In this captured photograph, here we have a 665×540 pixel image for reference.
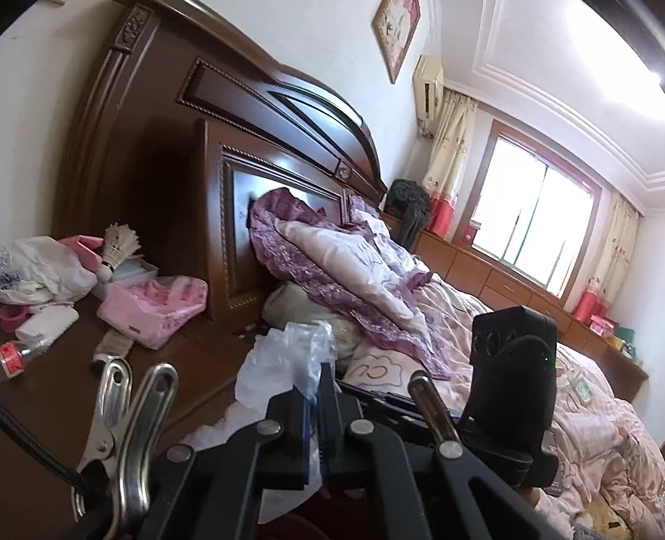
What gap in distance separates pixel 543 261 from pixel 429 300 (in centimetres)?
295.9

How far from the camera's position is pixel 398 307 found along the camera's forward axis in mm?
531

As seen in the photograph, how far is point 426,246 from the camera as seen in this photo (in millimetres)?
2739

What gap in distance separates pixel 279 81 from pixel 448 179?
2659mm

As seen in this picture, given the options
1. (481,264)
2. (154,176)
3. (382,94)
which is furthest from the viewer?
(481,264)

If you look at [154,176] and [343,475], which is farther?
[154,176]

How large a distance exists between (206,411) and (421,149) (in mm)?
3338

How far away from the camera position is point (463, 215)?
116.82 inches

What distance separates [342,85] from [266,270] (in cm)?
83.0

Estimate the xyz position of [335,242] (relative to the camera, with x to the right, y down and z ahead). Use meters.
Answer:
(0.007, -0.058, 0.607)

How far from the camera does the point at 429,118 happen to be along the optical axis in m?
2.487

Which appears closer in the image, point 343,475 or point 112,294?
point 343,475

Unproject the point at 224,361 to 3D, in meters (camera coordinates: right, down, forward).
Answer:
(-0.133, 0.111, 0.320)

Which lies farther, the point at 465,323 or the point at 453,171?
the point at 453,171

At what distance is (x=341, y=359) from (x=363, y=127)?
39.95 inches

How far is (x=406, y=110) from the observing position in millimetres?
2068

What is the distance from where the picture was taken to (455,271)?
266.9 centimetres

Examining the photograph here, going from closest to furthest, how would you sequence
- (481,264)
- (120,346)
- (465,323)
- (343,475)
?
(343,475), (120,346), (465,323), (481,264)

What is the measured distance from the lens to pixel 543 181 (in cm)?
264.5

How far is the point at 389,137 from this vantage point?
192.8 centimetres

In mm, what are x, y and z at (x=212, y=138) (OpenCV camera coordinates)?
(-185, -212, 390)

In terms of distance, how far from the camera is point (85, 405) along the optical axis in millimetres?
162

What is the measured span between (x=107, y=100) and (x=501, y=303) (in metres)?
3.116
